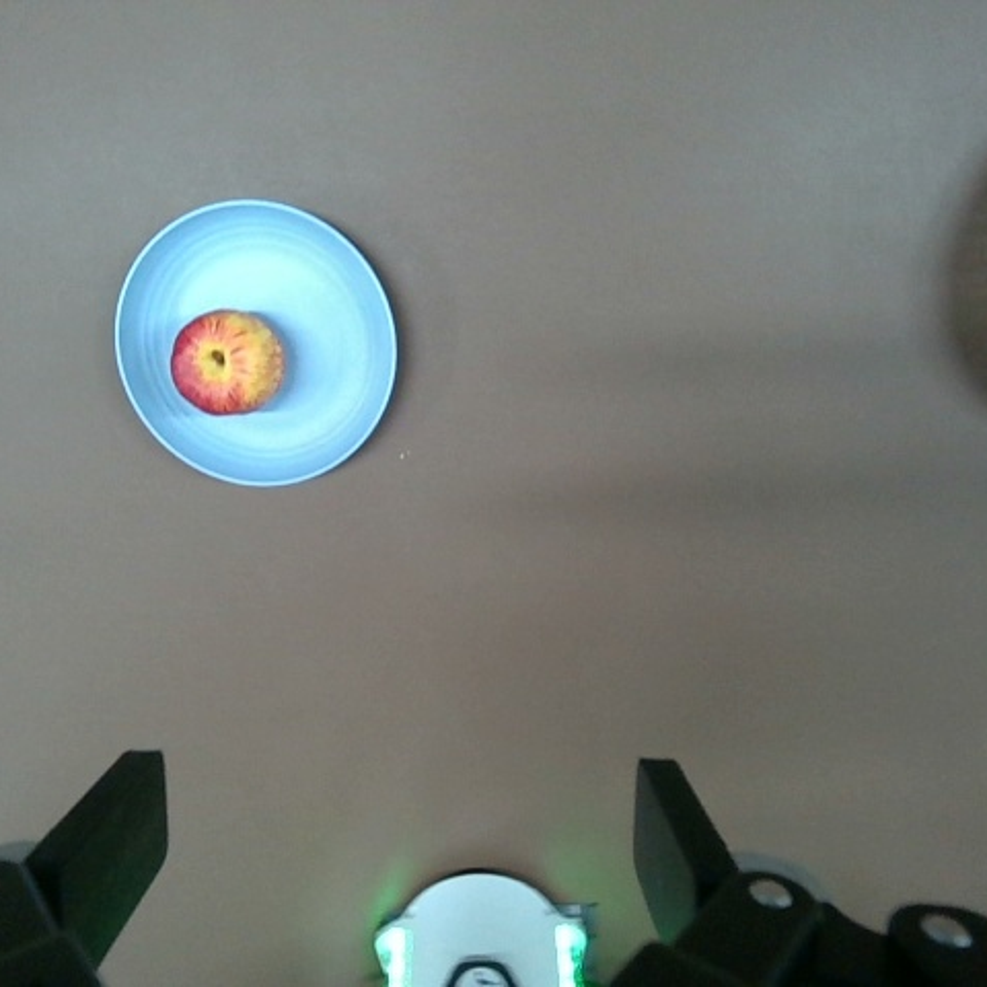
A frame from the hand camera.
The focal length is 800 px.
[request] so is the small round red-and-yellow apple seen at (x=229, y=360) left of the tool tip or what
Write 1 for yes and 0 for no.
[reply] 1
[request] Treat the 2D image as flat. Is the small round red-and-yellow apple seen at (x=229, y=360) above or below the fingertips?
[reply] In the 2D image, the small round red-and-yellow apple seen at (x=229, y=360) is above the fingertips.
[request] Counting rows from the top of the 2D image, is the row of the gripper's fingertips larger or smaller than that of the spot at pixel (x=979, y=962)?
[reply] The row number is smaller for the gripper's fingertips.
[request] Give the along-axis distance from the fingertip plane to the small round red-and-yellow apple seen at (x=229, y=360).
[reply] 37.1 centimetres more.
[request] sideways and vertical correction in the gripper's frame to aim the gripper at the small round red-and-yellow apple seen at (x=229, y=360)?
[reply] You'd move 13.7 centimetres left and 12.3 centimetres up.
